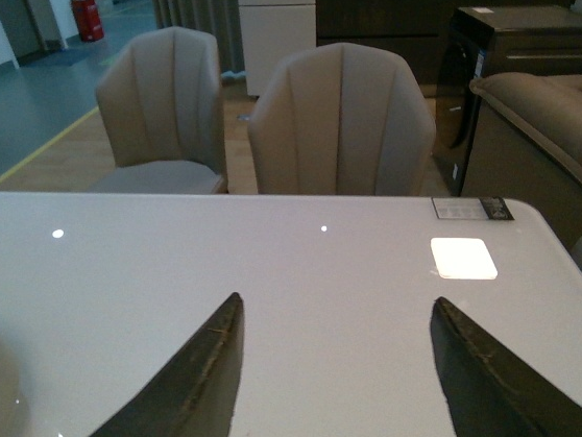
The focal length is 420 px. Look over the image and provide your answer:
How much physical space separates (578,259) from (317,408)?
50.7 cm

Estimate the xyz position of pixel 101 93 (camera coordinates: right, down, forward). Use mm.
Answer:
(-593, -393, 1310)

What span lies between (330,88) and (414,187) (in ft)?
1.034

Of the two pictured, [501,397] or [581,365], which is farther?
[581,365]

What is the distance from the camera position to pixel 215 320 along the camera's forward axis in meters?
0.087

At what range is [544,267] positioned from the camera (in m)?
0.623

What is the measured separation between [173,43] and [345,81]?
1.872 feet

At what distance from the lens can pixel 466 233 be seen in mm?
702

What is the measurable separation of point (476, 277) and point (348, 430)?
318mm

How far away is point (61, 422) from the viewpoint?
0.439 m

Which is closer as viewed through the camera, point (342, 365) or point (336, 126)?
point (342, 365)

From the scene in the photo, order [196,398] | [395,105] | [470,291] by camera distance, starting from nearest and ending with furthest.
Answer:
[196,398] → [470,291] → [395,105]

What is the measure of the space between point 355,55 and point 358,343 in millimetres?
731

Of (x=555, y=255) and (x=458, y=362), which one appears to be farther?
(x=555, y=255)

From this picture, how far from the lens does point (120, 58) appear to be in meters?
1.277

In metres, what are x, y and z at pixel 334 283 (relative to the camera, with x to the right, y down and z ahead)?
(0.064, 0.095, 0.609)

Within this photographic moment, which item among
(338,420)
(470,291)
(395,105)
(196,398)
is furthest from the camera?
(395,105)

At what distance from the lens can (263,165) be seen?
992 millimetres

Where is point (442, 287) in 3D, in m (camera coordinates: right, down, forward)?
(0.221, 0.100, 0.597)

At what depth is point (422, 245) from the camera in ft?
2.218

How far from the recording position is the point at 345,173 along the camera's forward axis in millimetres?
1065

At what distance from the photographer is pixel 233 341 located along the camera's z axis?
0.282 feet
